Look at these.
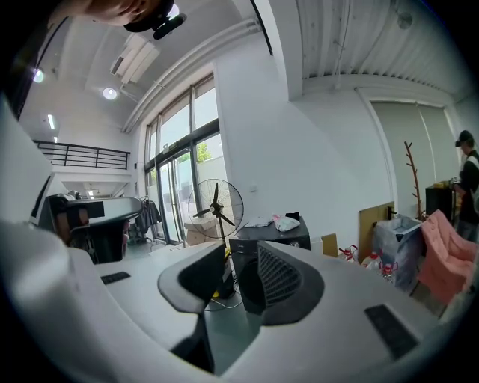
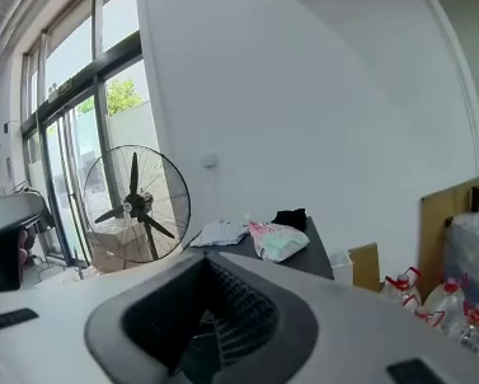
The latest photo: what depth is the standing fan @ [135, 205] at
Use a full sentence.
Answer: The picture puts the standing fan @ [135, 205] at a depth of 3.9 feet.
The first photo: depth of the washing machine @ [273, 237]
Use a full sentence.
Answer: The washing machine @ [273, 237] appears at a camera distance of 2.5 feet.
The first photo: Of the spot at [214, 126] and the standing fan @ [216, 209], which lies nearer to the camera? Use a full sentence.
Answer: In the depth comparison of the spot at [214, 126] and the standing fan @ [216, 209], the closer one is the standing fan @ [216, 209].
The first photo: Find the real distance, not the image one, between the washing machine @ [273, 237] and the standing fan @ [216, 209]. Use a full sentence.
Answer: The distance separating the washing machine @ [273, 237] and the standing fan @ [216, 209] is roughly 3.3 feet.
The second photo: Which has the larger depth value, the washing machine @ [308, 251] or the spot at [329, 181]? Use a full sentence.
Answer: Of the washing machine @ [308, 251] and the spot at [329, 181], the more remote from the camera is the spot at [329, 181].
